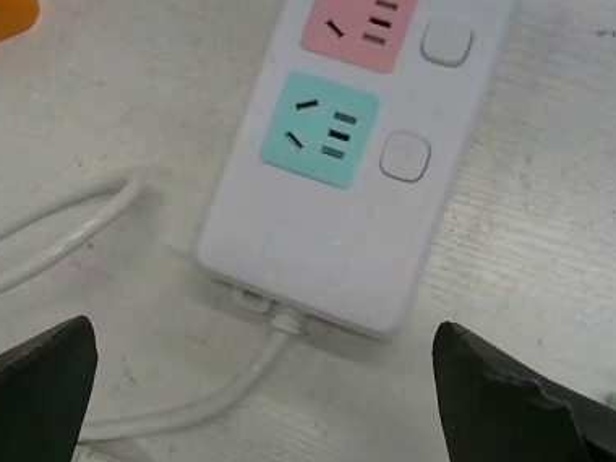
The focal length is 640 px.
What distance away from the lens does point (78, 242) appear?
21.4 centimetres

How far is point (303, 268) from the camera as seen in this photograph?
0.22m

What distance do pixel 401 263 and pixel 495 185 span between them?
2.19 inches

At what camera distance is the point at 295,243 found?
0.22 metres

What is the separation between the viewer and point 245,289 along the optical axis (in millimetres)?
250

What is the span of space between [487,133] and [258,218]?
0.09 m

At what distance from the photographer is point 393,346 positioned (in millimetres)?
242

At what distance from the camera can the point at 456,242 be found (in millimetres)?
243

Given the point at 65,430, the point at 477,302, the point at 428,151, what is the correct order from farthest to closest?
the point at 477,302 → the point at 428,151 → the point at 65,430

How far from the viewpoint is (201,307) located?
25.3 cm

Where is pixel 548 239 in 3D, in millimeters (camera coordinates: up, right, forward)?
(-3, 89, 238)

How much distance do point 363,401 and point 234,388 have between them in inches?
2.00

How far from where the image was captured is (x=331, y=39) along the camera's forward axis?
0.23 meters

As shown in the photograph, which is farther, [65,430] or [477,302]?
[477,302]

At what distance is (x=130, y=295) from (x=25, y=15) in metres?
0.13

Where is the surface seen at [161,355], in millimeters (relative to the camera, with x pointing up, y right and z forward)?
(-51, -59, 253)

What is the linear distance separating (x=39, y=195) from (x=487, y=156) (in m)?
0.18

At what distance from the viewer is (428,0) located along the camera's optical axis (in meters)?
0.22

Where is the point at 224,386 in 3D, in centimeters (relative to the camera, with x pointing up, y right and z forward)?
(-6.2, -3.3, 24.8)

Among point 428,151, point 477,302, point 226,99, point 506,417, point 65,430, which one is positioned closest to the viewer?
point 506,417

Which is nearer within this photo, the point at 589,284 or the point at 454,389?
the point at 454,389

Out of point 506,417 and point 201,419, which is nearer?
point 506,417

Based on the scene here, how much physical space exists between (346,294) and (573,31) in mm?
132
